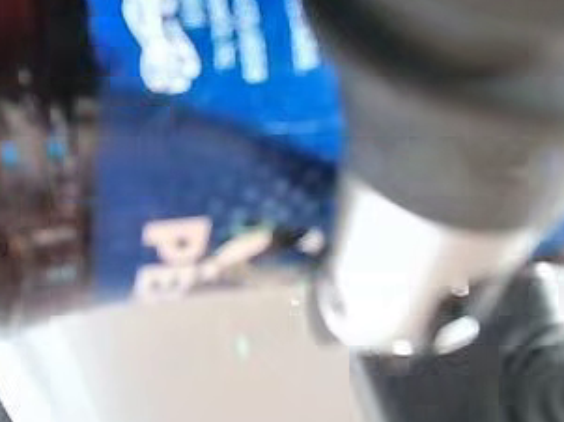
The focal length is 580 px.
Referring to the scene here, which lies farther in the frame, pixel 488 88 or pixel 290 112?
pixel 290 112

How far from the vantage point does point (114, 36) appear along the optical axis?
0.074 meters

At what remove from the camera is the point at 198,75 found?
78 millimetres

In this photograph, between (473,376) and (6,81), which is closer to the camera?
(6,81)

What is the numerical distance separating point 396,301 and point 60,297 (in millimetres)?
51

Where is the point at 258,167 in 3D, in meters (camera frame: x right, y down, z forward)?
(-0.003, -0.006, 0.084)

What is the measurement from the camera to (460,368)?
0.658ft

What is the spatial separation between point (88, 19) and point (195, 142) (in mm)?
22

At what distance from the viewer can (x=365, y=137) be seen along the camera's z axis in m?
0.071

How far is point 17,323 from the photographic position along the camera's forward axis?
0.079 m

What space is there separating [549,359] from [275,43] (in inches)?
6.12

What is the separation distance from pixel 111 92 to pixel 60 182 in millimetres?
14

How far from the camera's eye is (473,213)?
0.075 m

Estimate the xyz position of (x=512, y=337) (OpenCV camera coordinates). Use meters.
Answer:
(0.071, 0.040, 0.202)

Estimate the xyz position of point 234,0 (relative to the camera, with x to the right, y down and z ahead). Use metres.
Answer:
(-0.007, -0.029, 0.079)

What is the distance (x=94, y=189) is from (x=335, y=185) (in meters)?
0.035

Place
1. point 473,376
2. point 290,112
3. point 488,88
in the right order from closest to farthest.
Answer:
point 488,88 → point 290,112 → point 473,376

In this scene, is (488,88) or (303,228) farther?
(303,228)

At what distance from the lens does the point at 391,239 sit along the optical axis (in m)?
0.083

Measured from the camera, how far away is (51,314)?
3.17 inches

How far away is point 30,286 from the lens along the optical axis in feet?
0.250

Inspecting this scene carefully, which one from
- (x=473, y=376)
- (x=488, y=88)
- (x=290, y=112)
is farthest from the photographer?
(x=473, y=376)

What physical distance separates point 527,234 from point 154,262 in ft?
0.161
